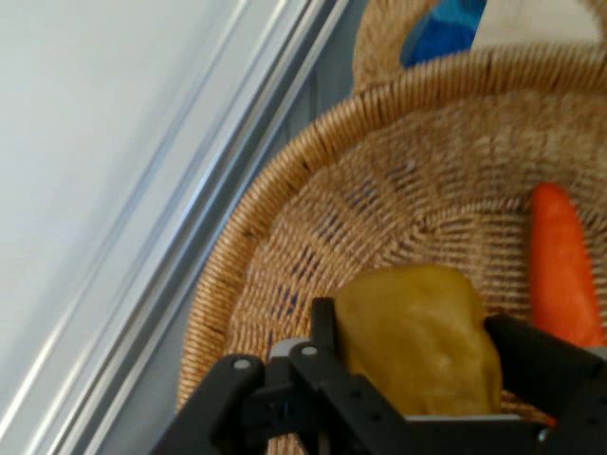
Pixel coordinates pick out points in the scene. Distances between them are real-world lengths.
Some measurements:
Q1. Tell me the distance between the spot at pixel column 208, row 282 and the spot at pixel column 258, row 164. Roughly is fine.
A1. Approx. 18 centimetres

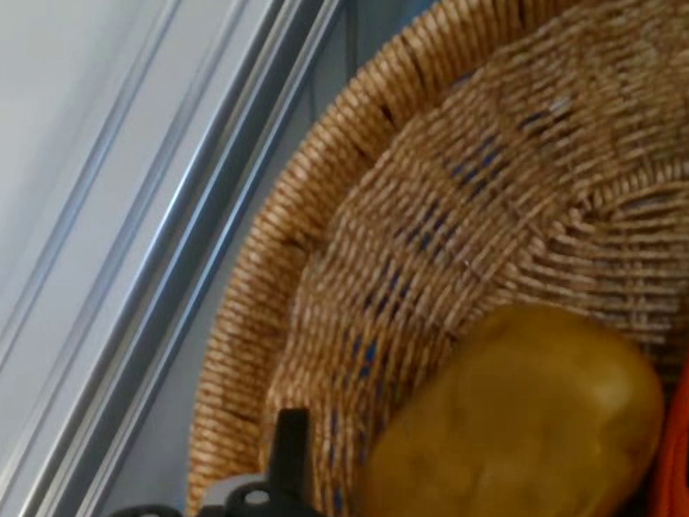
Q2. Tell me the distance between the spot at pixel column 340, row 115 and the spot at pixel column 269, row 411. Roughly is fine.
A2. Approx. 8 centimetres

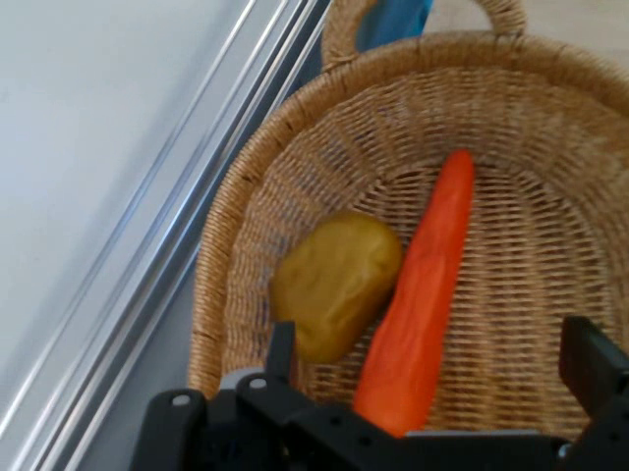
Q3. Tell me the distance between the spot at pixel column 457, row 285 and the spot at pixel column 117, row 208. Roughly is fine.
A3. Approx. 28 centimetres

